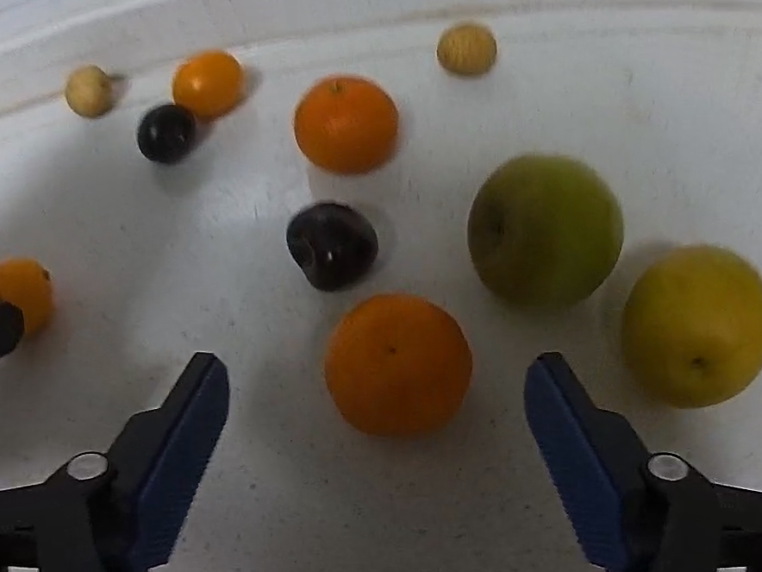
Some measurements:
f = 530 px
Question: Which way in the image should the dark plum be dragged so it ends up nearer the green apple, right or left?
[1] right
[2] left
Answer: 1

Question: Suppose the green apple is pushed on its left side, camera view. Does it slide toward the dark plum?
[1] no
[2] yes
Answer: 1

